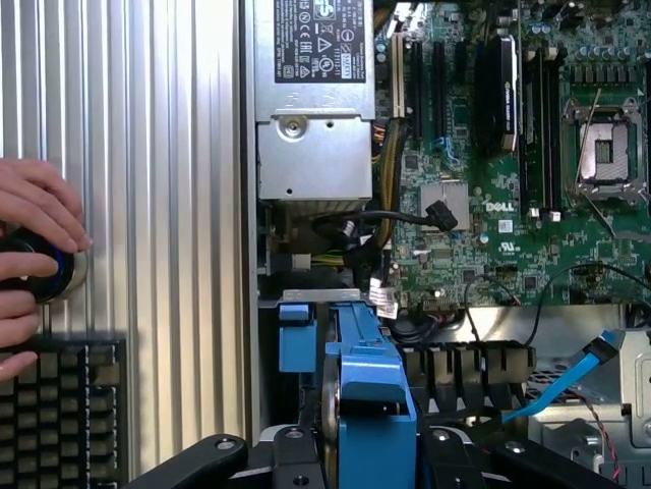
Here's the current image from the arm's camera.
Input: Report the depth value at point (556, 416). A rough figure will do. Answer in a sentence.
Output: The range from the camera to point (556, 416) is 29 cm.
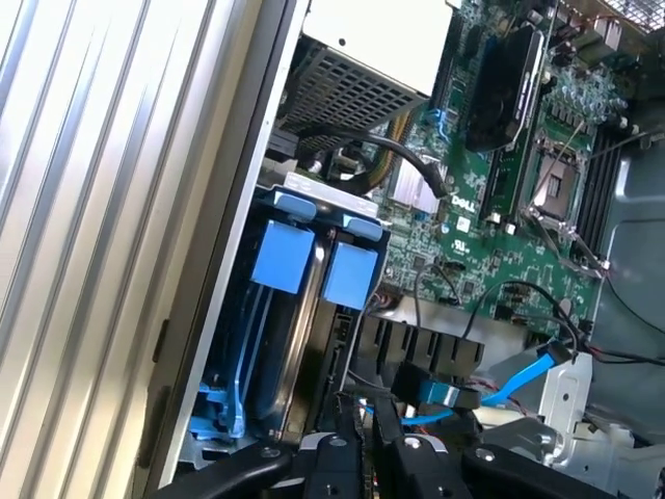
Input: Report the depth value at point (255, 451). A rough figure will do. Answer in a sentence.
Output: The range from the camera to point (255, 451) is 10 cm.
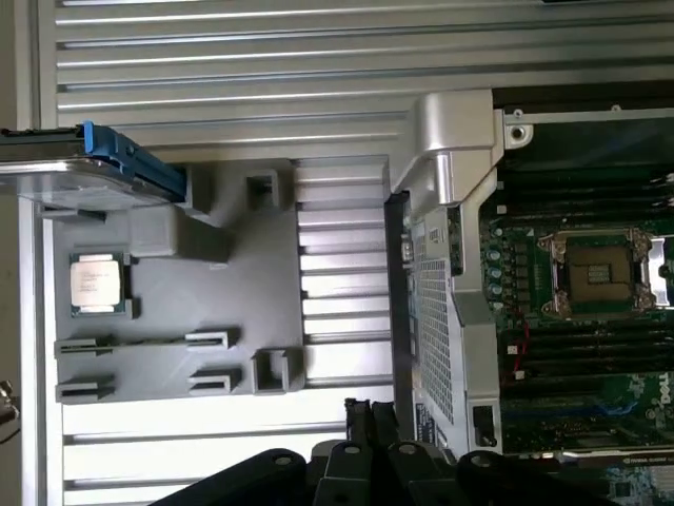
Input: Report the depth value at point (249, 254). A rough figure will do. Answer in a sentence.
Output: The range from the camera to point (249, 254) is 37 cm.
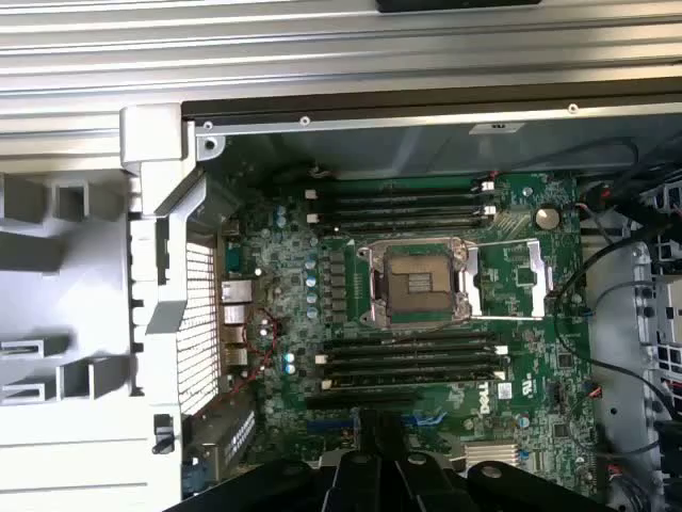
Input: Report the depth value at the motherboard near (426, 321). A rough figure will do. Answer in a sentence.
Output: The range from the camera to the motherboard near (426, 321) is 36 cm.
